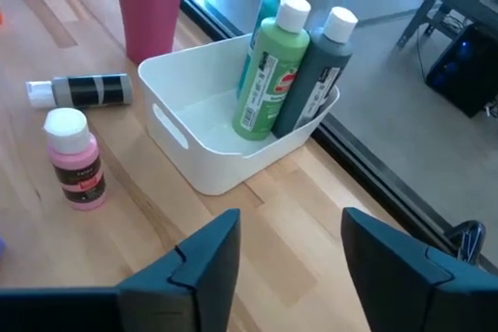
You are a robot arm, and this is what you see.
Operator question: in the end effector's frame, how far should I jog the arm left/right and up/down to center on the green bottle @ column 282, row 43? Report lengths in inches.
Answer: Right 0.1 inches and up 2.5 inches
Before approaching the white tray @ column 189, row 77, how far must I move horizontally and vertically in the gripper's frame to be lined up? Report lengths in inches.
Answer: Left 4.0 inches and up 1.1 inches
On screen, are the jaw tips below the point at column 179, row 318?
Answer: No
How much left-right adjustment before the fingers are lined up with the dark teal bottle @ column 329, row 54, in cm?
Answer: Right 4.8 centimetres
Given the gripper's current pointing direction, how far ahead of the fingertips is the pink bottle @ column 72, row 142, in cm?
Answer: 11.5 centimetres
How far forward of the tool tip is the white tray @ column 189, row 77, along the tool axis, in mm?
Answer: 280 millimetres
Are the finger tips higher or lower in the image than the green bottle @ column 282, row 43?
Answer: Lower
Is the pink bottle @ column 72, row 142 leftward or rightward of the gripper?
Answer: Left
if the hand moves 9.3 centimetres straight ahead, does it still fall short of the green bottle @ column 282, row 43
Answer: Yes
